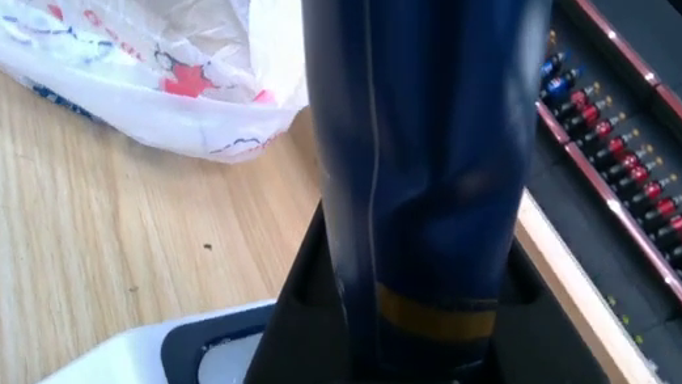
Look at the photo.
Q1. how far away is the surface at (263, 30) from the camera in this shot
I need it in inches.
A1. about 15.5 inches

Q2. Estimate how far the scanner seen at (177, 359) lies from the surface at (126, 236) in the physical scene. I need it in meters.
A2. about 0.119 meters

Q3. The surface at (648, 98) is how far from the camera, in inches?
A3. about 68.6 inches

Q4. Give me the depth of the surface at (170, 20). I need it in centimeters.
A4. about 43.0 centimeters

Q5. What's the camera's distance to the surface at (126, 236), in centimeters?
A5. about 25.3 centimeters

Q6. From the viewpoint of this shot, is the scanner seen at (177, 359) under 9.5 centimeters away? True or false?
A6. false

